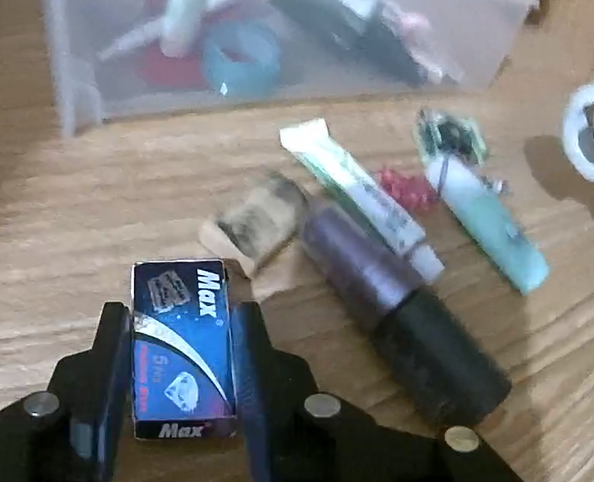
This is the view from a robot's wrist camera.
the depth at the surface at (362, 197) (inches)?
about 6.9 inches

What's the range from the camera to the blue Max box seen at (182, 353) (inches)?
about 4.6 inches

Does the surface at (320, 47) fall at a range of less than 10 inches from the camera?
yes

